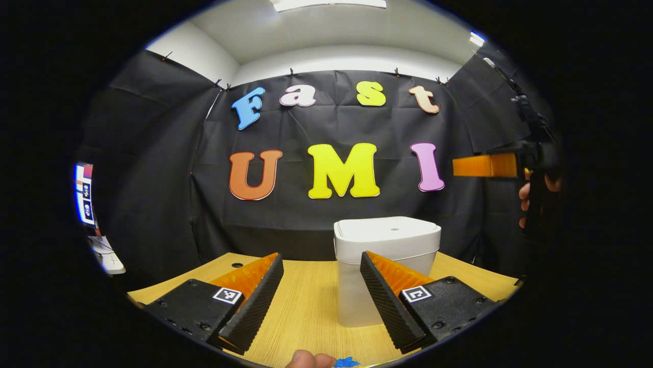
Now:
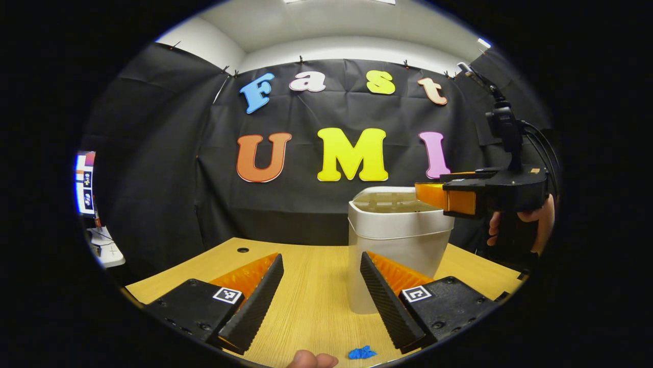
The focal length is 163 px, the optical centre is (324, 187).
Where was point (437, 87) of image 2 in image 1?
[429, 94]
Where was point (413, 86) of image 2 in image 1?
[405, 95]
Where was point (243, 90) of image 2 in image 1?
[234, 105]
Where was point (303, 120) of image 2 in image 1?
[294, 137]
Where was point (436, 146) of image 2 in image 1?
[428, 158]
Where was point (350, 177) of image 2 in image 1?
[341, 193]
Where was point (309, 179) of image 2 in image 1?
[300, 196]
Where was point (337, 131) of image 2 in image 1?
[328, 147]
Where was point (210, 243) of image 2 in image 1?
[206, 258]
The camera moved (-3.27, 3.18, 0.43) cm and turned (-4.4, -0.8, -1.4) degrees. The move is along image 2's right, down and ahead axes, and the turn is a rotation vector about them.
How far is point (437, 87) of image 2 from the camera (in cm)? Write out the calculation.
In image 1: (429, 94)
Lens distortion: too large to triangulate
Depth by eye ≈ 69.1 cm
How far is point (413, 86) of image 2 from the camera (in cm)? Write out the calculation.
In image 1: (405, 95)
Lens distortion: too large to triangulate
Depth by eye ≈ 77.1 cm
